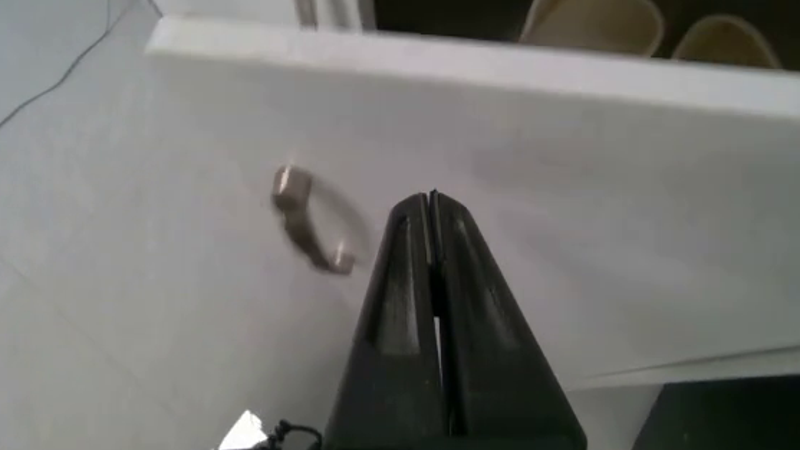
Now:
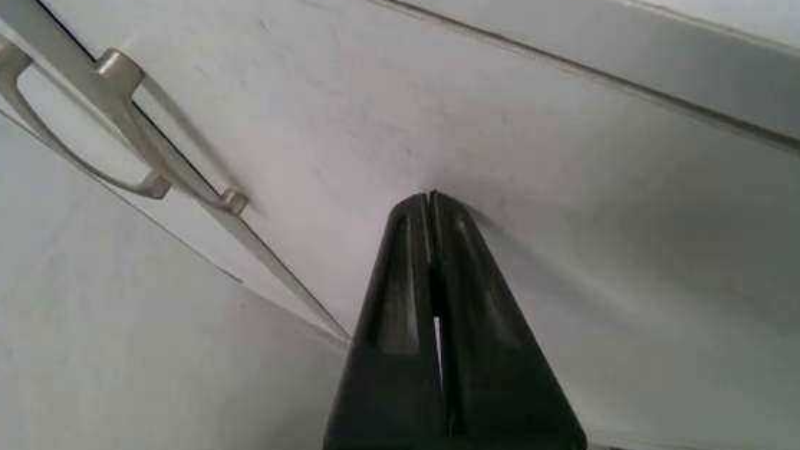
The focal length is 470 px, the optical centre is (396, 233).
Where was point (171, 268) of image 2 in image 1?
[251, 200]
